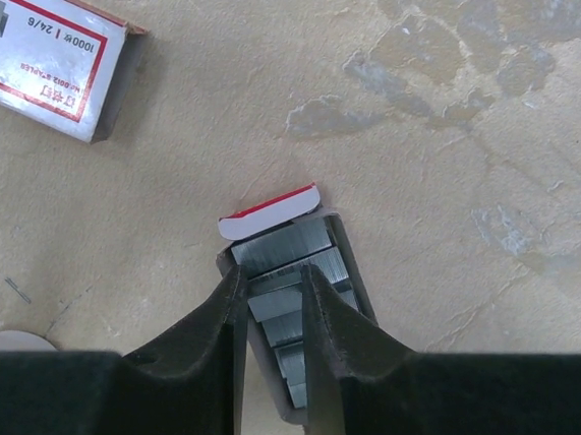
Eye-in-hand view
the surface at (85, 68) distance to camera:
13.1 centimeters.
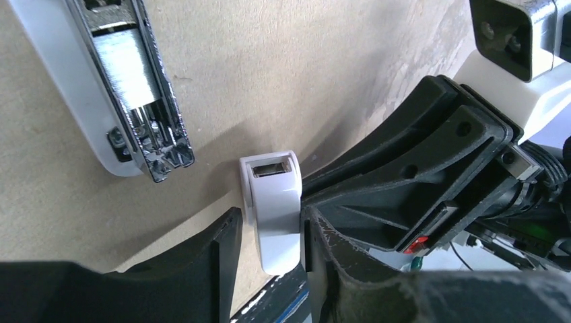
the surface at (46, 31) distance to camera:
7.3 centimeters.
